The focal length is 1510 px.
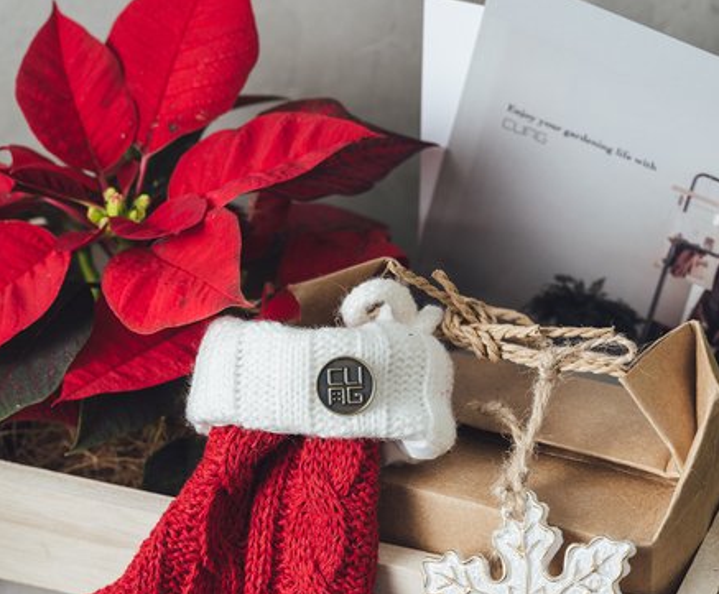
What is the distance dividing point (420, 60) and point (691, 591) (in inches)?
16.7

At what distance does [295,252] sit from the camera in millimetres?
853

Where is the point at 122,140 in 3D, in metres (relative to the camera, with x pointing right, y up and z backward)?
(-0.13, 0.09, -0.83)

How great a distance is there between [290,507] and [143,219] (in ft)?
0.62

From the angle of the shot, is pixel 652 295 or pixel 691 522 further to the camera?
pixel 652 295

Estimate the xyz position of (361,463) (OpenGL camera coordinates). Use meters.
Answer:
(0.00, -0.08, -0.70)

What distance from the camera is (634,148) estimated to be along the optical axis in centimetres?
85

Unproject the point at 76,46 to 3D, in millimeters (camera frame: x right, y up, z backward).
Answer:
(-157, 138, -832)

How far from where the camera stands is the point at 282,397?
2.25 ft

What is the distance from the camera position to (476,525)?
0.71 m

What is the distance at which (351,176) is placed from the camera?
0.84 m

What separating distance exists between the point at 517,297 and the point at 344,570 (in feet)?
0.91

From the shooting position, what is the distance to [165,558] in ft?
2.32

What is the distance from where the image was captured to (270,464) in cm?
73

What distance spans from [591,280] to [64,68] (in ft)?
1.07

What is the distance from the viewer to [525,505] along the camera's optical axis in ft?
2.23

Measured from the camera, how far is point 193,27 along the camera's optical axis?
832mm

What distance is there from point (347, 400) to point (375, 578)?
0.09m

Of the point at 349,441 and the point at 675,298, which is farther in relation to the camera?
the point at 675,298

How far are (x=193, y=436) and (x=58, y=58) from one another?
0.22 metres
